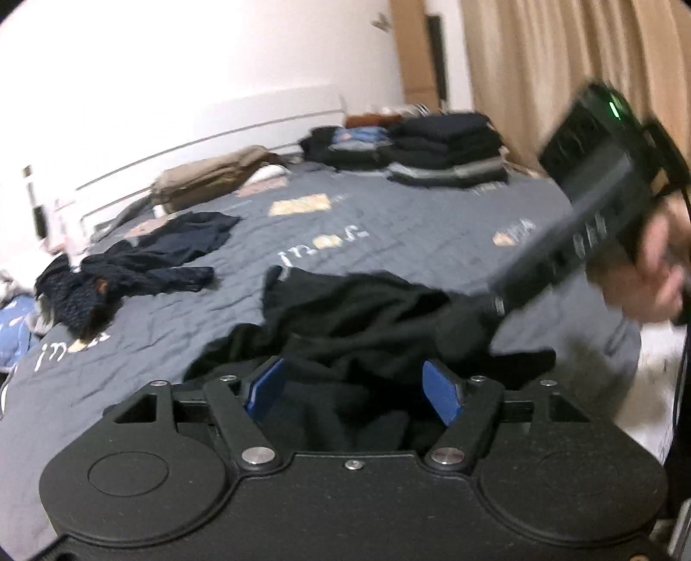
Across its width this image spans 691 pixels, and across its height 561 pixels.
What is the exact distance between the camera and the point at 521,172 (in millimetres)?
1599

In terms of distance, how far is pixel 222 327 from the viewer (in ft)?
1.432

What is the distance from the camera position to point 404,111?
1.873 m

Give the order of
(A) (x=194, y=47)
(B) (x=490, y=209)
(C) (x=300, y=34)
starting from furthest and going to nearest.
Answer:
(C) (x=300, y=34) > (A) (x=194, y=47) > (B) (x=490, y=209)

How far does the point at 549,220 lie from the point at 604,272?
0.554 m

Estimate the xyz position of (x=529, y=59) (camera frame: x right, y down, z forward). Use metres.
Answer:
(0.911, -1.181, 1.197)

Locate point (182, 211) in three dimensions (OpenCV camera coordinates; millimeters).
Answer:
(-772, -329, 1272)

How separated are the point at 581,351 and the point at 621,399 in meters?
0.080

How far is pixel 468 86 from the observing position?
1.691m

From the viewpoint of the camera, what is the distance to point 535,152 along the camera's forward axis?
1.482 m

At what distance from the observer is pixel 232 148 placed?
1.630m

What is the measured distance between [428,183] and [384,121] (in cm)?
46.1

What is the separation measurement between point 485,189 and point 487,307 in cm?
82.7

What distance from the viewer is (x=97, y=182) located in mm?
1294

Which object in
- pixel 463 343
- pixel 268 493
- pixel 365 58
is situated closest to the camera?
pixel 268 493

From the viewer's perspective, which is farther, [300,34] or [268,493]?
[300,34]

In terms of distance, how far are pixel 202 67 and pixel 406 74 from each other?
1376 mm

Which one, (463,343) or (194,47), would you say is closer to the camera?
(463,343)

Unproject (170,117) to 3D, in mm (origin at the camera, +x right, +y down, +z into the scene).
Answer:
(-1026, -931, 1400)

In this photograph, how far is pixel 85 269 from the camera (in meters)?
0.555

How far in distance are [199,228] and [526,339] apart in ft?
2.857

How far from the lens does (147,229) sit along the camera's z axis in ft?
3.760

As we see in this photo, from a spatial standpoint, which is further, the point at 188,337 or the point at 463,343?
the point at 188,337
